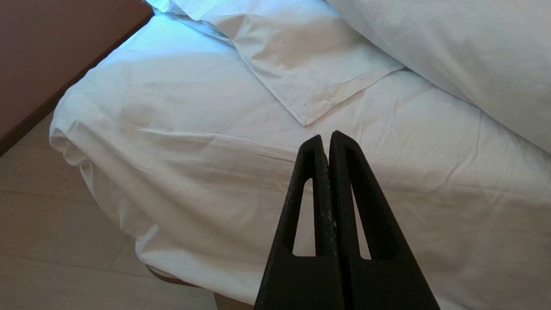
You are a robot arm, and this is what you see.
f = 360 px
Check: the point at (427, 219) nearer than 90 cm to camera?
(a) Yes (b) No
(a) Yes
Camera distance of the point at (46, 144)?
(a) 252.3 cm (b) 126.3 cm (c) 63.2 cm
(b) 126.3 cm
Measure the straight-line distance from the point at (201, 56) to the point at (501, 227).
(a) 74.1 cm (b) 121.9 cm (c) 45.1 cm (d) 200.5 cm
(c) 45.1 cm
